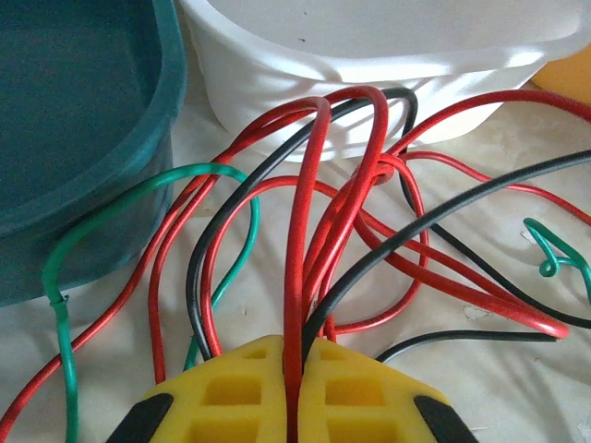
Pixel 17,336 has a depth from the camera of 11.6 centimeters.
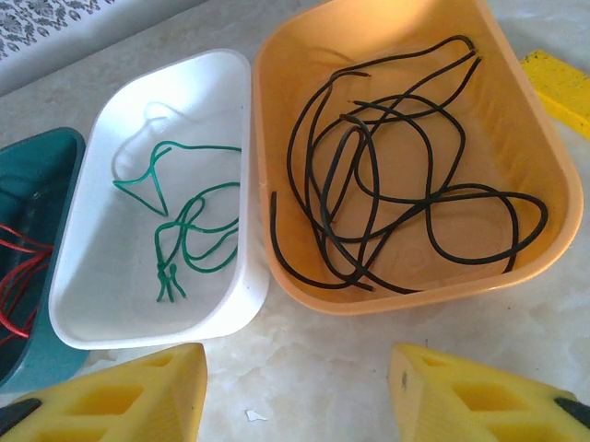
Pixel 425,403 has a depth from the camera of 7.0 centimeters.
